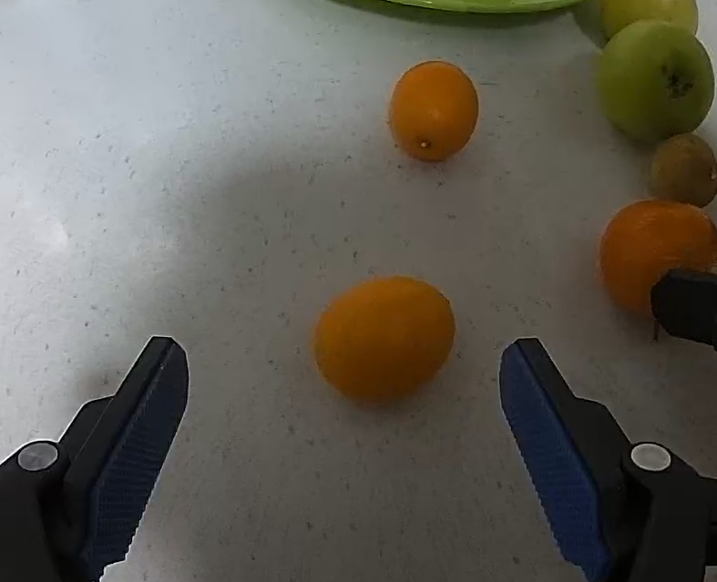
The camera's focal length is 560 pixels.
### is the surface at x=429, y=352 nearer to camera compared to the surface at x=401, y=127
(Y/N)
Y

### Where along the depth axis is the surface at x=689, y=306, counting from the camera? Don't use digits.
One hundred twenty-eight millimetres

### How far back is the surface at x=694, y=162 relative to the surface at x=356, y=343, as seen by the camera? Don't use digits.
Thirty-seven millimetres

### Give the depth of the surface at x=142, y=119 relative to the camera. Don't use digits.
Two hundred six millimetres

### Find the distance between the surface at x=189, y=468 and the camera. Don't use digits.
One hundred forty-nine millimetres

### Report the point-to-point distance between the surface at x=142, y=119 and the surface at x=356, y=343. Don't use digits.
One hundred thirty-six millimetres

